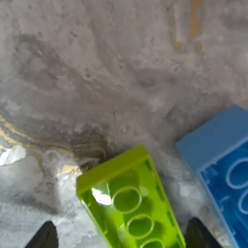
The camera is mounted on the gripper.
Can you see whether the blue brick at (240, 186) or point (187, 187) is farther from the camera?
point (187, 187)

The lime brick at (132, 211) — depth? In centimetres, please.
9.9 centimetres

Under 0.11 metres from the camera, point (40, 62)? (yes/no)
yes

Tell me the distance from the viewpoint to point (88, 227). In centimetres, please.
11.5 centimetres

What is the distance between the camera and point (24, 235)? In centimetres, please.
10.8 centimetres

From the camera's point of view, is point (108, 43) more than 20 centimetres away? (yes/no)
no

